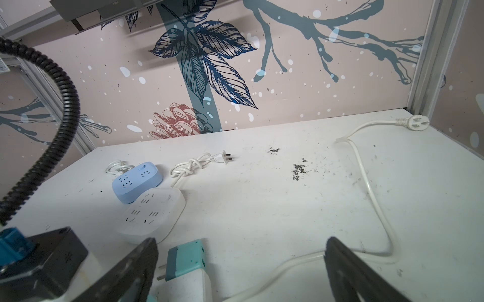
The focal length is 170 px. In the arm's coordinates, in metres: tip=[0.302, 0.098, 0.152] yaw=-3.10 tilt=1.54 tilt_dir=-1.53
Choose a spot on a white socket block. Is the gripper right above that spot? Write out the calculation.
White socket block: at (150, 217)
Where the gripper would land: below the image
Gap right in the image ≈ -0.176 m
Gap up in the image ≈ 0.142 m
Image right, in the arm's axes = (cos(yaw), sin(yaw)) = (cos(-3.10), sin(-3.10)) = (-0.999, -0.042)
Image up, in the arm's axes = (-sin(yaw), cos(yaw)) = (0.042, -0.999)
Move = gap right × image right + gap up × image up = -0.176 × (-0.999, -0.042) + 0.142 × (0.042, -0.999) = (0.182, -0.134) m
Target = tip + move = (0.302, 0.098) + (0.182, -0.134) = (0.484, -0.036) m
Length of the move = √(0.182² + (-0.134)²) = 0.226 m
Lined up (within 0.02 m)? 0.226 ≥ 0.02, so no
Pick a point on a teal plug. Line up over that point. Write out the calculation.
Teal plug: at (185, 260)
Where the gripper would land: below the image
Gap right in the image ≈ -0.094 m
Gap up in the image ≈ 0.068 m
Image right, in the arm's axes = (cos(yaw), sin(yaw)) = (cos(-3.10), sin(-3.10)) = (-0.999, -0.042)
Image up, in the arm's axes = (-sin(yaw), cos(yaw)) = (0.042, -0.999)
Move = gap right × image right + gap up × image up = -0.094 × (-0.999, -0.042) + 0.068 × (0.042, -0.999) = (0.097, -0.064) m
Target = tip + move = (0.302, 0.098) + (0.097, -0.064) = (0.399, 0.034) m
Length of the move = √(0.097² + (-0.064)²) = 0.116 m
Lined up before moving (within 0.02 m)? 0.116 ≥ 0.02, so no
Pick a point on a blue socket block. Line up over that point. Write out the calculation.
Blue socket block: at (143, 177)
Where the gripper would land: below the image
Gap right in the image ≈ -0.249 m
Gap up in the image ≈ 0.261 m
Image right, in the arm's axes = (cos(yaw), sin(yaw)) = (cos(-3.10), sin(-3.10)) = (-0.999, -0.042)
Image up, in the arm's axes = (-sin(yaw), cos(yaw)) = (0.042, -0.999)
Move = gap right × image right + gap up × image up = -0.249 × (-0.999, -0.042) + 0.261 × (0.042, -0.999) = (0.260, -0.250) m
Target = tip + move = (0.302, 0.098) + (0.260, -0.250) = (0.562, -0.152) m
Length of the move = √(0.260² + (-0.250)²) = 0.361 m
Lined up before moving (within 0.02 m)? 0.361 ≥ 0.02, so no
